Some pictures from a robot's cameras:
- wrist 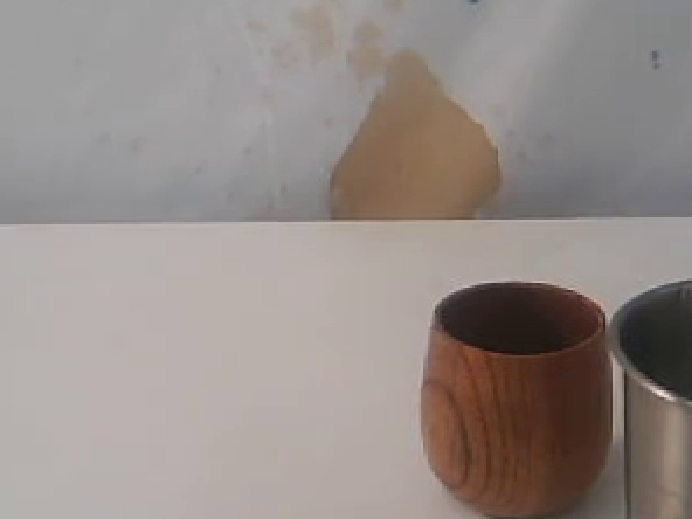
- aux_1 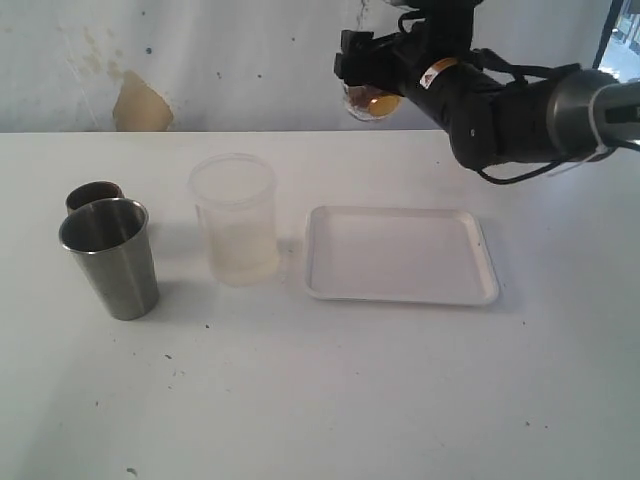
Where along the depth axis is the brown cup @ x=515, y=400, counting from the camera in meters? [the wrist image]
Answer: 0.407 m.
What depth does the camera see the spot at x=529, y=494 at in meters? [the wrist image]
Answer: 0.426 m.
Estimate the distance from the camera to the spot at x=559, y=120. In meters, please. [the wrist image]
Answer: 0.729 m.
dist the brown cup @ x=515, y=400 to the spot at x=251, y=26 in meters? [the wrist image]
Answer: 0.375 m.
